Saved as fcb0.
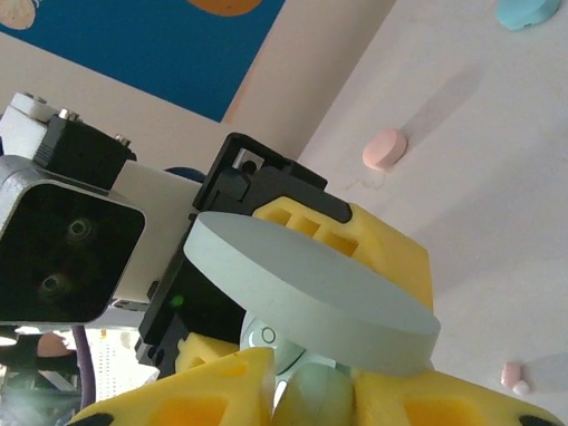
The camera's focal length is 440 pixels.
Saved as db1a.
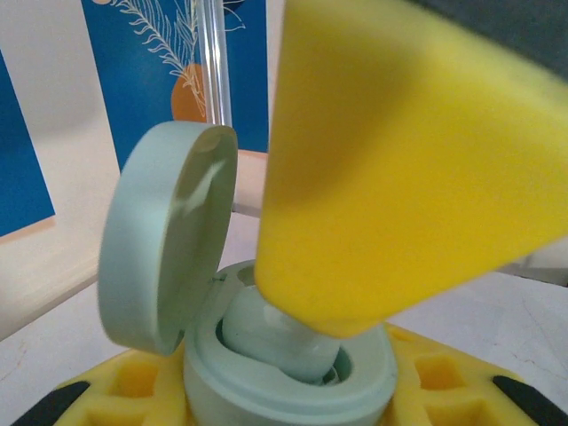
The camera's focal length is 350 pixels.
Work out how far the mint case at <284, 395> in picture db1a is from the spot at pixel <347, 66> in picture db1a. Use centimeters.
4 cm.

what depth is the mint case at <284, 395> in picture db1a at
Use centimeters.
5 cm.

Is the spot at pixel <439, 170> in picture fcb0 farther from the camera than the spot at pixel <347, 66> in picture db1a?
Yes.

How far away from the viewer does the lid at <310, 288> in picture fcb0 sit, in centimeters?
8 cm.

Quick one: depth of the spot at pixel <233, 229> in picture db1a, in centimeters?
74 cm.

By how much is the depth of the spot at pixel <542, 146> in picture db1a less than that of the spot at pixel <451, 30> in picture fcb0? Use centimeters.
50 cm.

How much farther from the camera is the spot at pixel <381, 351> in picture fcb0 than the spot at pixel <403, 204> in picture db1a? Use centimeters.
4 cm.

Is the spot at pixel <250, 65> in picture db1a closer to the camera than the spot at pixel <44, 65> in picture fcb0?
No.

